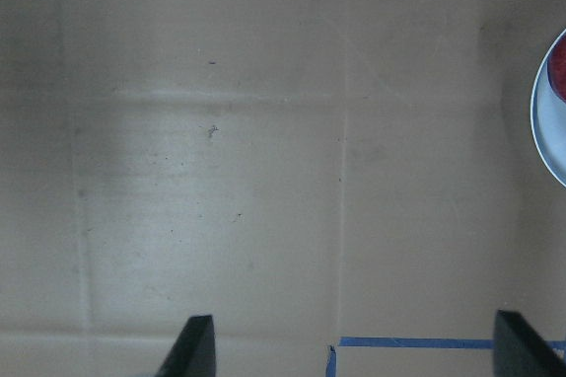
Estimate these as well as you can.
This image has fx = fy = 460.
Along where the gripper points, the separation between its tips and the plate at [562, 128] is 0.26 m.
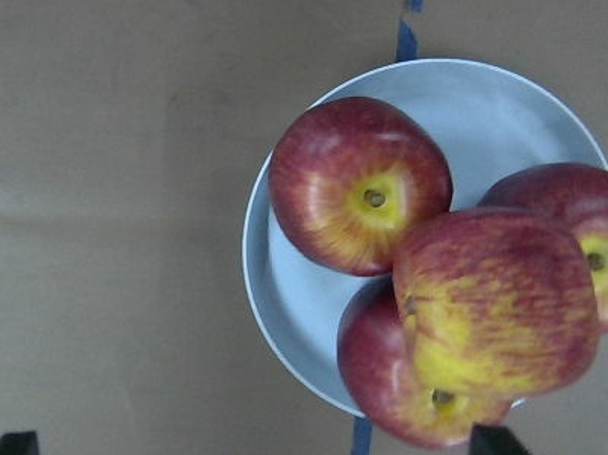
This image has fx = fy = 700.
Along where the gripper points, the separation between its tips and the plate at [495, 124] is 0.19 m.
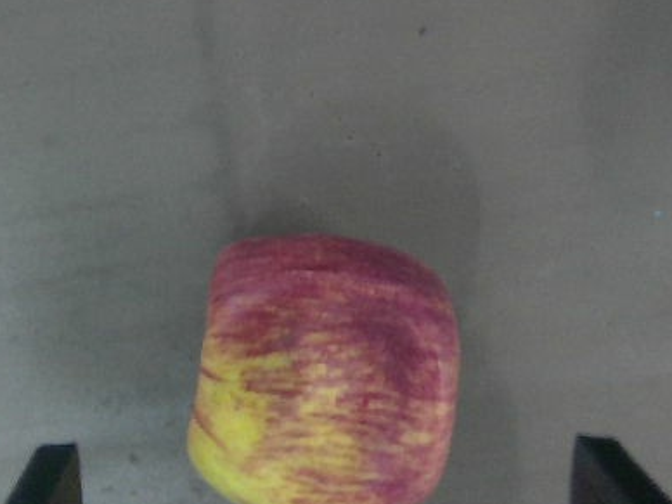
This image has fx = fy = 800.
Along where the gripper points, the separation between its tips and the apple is 0.02 m.
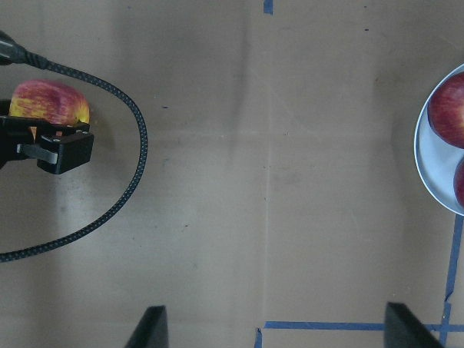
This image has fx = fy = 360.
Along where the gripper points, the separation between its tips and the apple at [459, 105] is 0.19 m.
